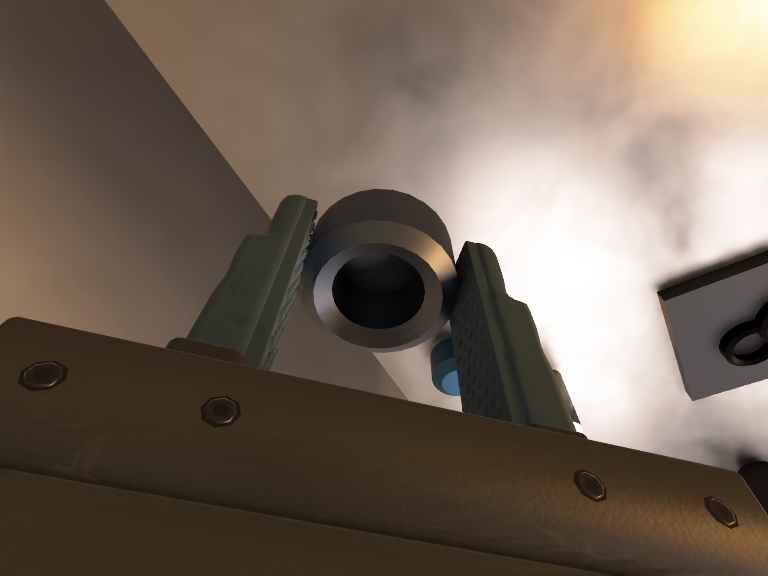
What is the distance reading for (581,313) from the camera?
366mm

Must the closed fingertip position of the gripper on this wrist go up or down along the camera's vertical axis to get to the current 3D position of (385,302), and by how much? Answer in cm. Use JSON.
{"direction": "down", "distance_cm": 1.8}

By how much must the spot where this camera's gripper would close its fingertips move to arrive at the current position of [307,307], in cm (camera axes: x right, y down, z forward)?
(-2.4, 1.9, -0.9)

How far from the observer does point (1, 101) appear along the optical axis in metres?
0.537

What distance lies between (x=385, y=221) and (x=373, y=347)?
43 mm

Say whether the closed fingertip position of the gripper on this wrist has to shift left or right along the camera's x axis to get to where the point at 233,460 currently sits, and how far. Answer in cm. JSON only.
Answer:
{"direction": "left", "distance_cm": 1.7}

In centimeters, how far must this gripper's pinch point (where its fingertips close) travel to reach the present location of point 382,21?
17.0

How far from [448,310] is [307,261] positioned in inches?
1.75

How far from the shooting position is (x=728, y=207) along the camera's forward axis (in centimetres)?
31.4

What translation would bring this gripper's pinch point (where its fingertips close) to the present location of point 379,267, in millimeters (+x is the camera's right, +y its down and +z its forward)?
(-2, 6, 7)

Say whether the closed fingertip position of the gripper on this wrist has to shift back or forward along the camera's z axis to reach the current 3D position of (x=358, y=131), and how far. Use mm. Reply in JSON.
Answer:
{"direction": "forward", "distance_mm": 140}

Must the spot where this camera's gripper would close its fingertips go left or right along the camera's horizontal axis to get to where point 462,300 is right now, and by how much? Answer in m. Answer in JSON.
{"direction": "right", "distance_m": 0.022}

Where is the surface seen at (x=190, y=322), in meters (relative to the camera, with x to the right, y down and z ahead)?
(-0.276, 0.049, 0.668)

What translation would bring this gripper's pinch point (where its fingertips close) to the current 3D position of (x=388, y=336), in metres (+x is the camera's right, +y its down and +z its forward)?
(0.001, 0.029, -0.004)

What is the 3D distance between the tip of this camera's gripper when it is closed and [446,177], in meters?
0.171

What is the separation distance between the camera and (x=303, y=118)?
0.945 ft

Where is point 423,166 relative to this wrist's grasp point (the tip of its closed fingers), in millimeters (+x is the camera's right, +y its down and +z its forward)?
(25, -65, 151)

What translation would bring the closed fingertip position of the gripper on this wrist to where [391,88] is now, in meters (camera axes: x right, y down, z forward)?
(0.004, -0.104, 0.125)

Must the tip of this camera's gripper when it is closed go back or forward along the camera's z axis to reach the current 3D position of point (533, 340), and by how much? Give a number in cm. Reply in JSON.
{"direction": "back", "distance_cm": 3.9}

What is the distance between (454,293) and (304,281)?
0.044 metres
